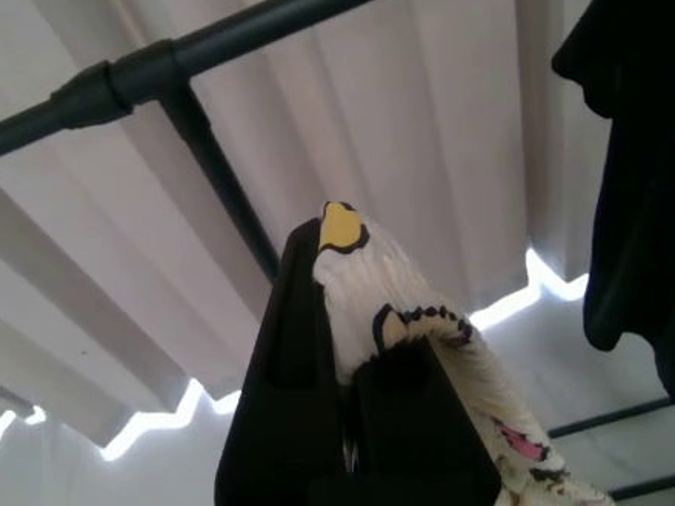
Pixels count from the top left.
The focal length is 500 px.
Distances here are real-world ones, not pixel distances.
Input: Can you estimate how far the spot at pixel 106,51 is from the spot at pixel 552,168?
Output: 89 centimeters
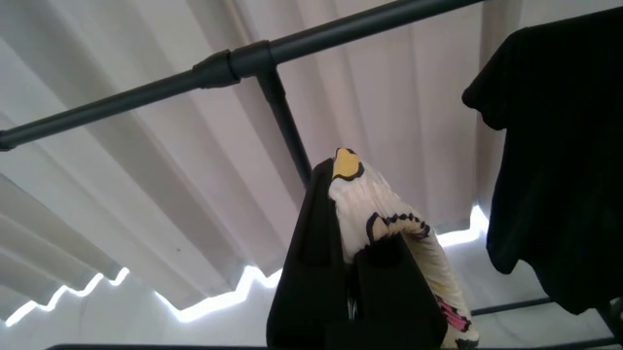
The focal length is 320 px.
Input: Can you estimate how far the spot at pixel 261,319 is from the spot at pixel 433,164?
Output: 90 centimeters
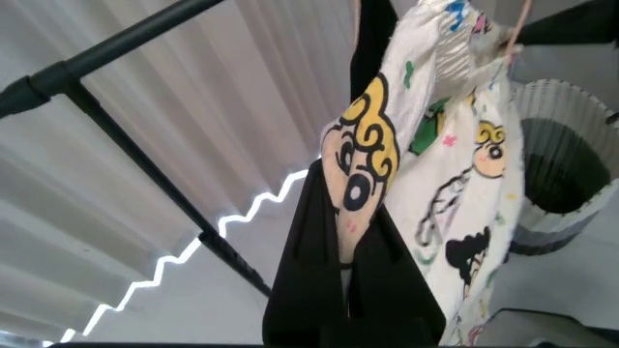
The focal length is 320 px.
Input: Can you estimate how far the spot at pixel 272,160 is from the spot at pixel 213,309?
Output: 71 centimeters
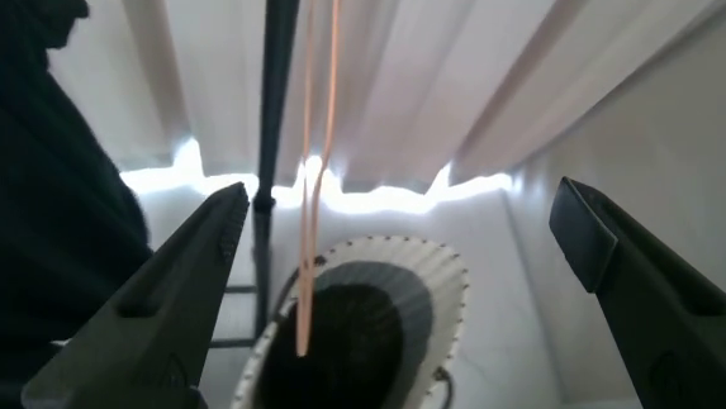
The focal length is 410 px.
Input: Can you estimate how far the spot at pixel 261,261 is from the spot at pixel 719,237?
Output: 117 centimeters
